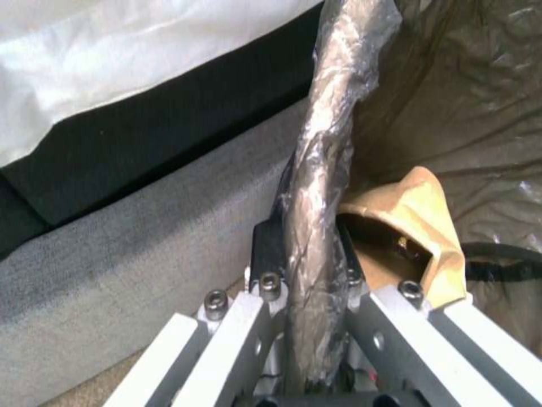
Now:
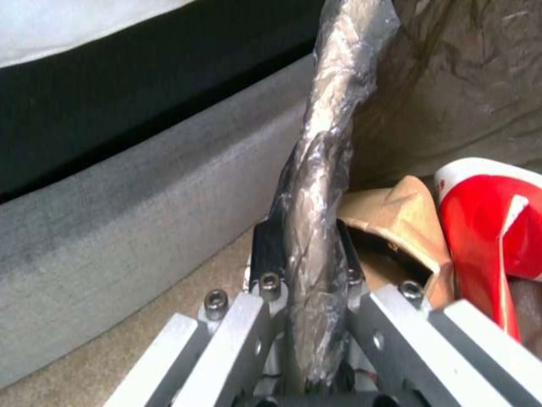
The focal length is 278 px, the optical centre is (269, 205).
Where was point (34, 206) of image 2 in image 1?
[96, 225]
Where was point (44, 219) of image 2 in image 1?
[104, 238]
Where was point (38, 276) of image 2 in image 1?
[97, 291]
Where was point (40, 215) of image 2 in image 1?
[100, 234]
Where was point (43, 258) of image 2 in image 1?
[102, 275]
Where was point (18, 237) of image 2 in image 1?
[82, 255]
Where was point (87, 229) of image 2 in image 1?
[140, 247]
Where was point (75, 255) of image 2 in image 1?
[129, 272]
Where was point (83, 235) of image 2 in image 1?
[136, 253]
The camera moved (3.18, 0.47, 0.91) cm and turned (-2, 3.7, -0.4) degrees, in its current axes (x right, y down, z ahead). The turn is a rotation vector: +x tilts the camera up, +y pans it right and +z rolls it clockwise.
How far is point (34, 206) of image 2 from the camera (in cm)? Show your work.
Same point in image 1: (96, 225)
Lens distortion: small
With the camera's turn undone = (96, 225) rotated by (2, -3.7, 0.4) degrees = (70, 215)
Parallax in x = 70 - 34 = 36 px
Pixels from centre = 70 - 269 = -199 px
Depth = (focal length × move right - pixels from centre × move ahead) / parallax = (278 × 3.18 - (-199) × 0.91) / 36 = (884.04 - (-181.09)) / 36 = 1065.13 / 36 = 29.6 cm
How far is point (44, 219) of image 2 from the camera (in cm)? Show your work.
Same point in image 1: (104, 238)
Lens distortion: small, but non-square pixels can throw off triangulation
Depth by eye ≈ 29.6 cm
